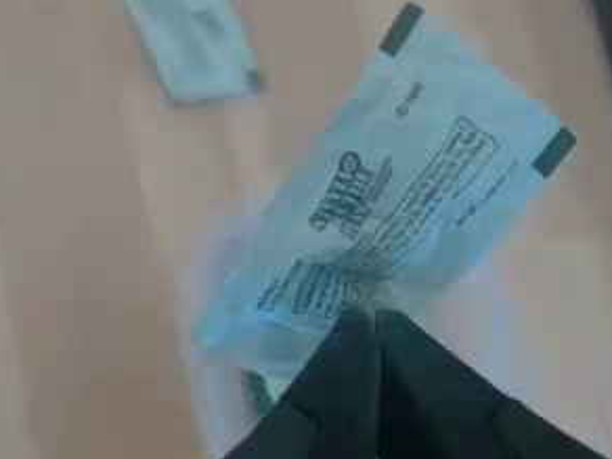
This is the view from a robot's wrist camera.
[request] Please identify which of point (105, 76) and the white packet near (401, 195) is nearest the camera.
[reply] The white packet near (401, 195)
